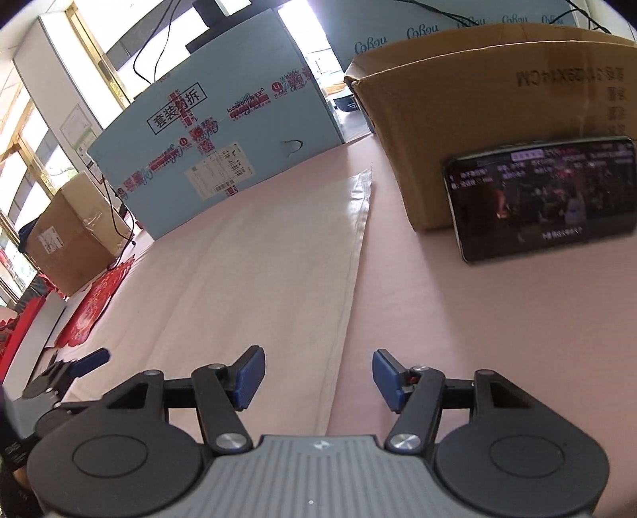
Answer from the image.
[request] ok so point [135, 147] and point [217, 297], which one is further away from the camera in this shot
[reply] Point [135, 147] is further.
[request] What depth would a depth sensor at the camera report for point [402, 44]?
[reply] That's 12.5 inches.
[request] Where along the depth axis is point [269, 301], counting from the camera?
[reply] Roughly 10.5 inches.
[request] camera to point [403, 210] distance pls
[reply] 10.7 inches.
